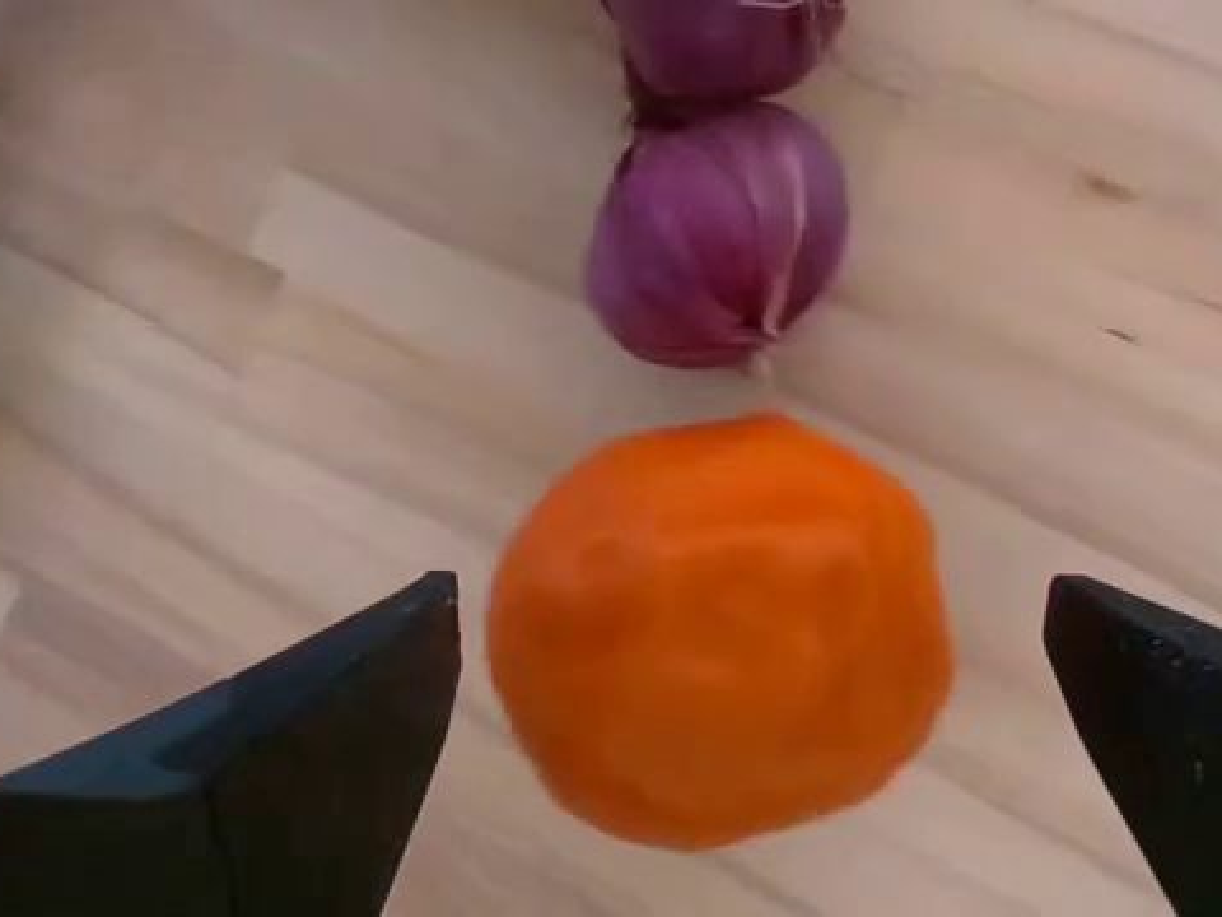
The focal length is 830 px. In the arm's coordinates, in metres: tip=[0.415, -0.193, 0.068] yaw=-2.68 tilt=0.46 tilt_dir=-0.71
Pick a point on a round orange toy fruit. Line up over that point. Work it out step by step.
Round orange toy fruit: pixel (721, 625)
Where the gripper would land: (767, 604)
Offset right in the picture ≈ -0.006 m
Offset up in the picture ≈ -0.003 m
Picture right, in the arm's axes = (cos(yaw), sin(yaw)) = (cos(-2.68), sin(-2.68)) = (-0.895, -0.445)
Picture up, in the arm's axes = (-sin(yaw), cos(yaw)) = (0.445, -0.895)
Move = offset right * picture right + offset up * picture up = -0.006 * (-0.895, -0.445) + (-0.003) * (0.445, -0.895) = (0.004, 0.005) m
New position = tip + move = (0.415, -0.193) + (0.004, 0.005) = (0.419, -0.188) m
Distance to move = sqrt(0.004^2 + 0.005^2) = 0.006 m
Lined up already (within 0.02 m)? 0.006 < 0.02, so yes
